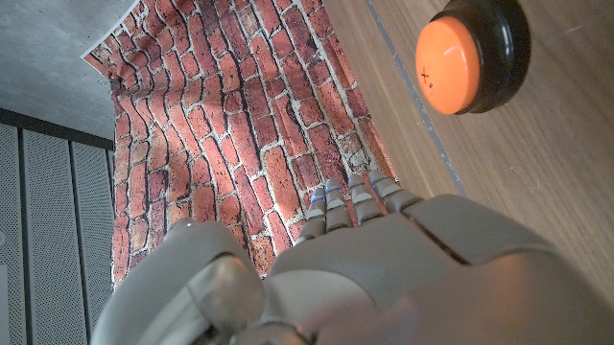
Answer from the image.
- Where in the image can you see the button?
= <471, 53>
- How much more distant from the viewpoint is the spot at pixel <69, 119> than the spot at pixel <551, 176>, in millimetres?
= 1055
